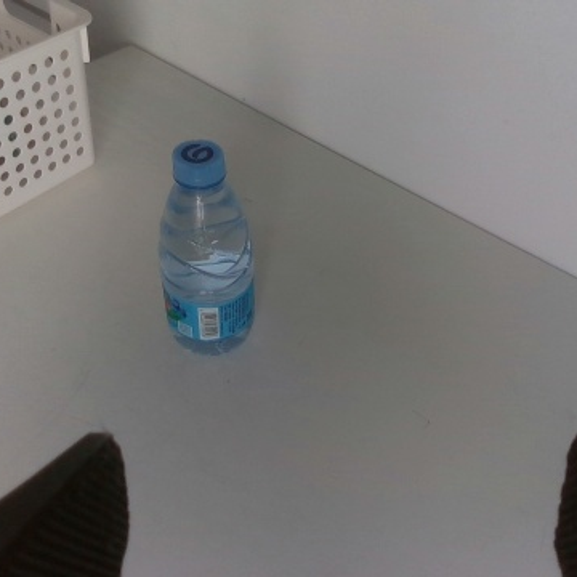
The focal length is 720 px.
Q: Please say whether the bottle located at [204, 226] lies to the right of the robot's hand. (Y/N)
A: N
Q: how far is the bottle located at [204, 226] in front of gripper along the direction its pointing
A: About 34.1 cm along the axis.
